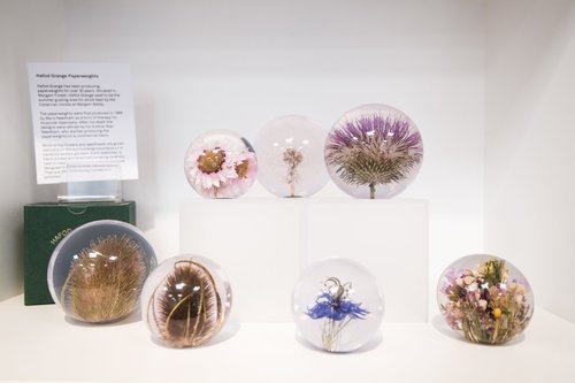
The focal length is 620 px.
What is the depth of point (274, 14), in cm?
68.0
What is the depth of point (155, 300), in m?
0.47
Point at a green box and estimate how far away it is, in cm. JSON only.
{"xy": [54, 231], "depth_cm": 59.3}
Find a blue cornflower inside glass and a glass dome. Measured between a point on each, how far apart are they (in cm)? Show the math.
Blue cornflower inside glass: pixel (337, 305), depth ≈ 46.4 cm
Glass dome: pixel (100, 270), depth ≈ 51.3 cm
Difference across the image ≈ 19.3 cm
Depth difference = 51.3 - 46.4 = 4.9 cm
Total distance = sqrt(difference across the image^2 + depth difference^2) = sqrt(19.3^2 + 4.9^2) = 19.9 cm
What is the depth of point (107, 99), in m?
0.63
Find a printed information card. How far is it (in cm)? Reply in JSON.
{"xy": [83, 122], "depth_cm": 62.4}
